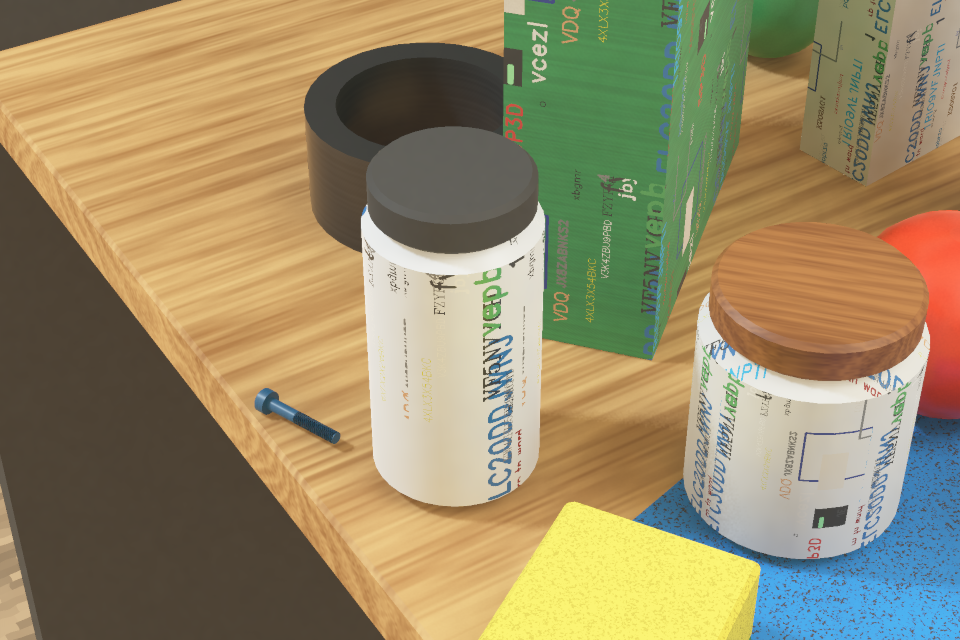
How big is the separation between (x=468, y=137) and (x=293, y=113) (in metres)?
0.271

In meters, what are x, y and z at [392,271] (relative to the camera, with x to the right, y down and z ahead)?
(-0.028, -0.016, 0.572)

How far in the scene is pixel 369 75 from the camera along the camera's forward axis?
78.6 centimetres

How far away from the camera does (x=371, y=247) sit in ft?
1.890

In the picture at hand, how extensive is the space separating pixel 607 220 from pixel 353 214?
0.130 m

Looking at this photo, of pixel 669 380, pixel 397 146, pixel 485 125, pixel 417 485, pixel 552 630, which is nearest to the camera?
pixel 552 630

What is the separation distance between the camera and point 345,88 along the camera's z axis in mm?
775

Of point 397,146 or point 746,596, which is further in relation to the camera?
point 397,146

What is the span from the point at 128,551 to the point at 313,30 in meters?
0.476

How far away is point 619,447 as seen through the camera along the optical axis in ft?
2.167

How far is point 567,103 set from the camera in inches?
25.20

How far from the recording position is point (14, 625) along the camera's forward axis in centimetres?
176.1

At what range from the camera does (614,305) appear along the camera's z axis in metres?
0.688

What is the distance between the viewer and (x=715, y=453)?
0.599 metres

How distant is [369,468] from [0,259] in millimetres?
474

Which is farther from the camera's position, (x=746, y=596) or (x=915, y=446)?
(x=915, y=446)

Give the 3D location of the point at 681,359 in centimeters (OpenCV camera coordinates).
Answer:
(7.9, 1.6, 70.1)
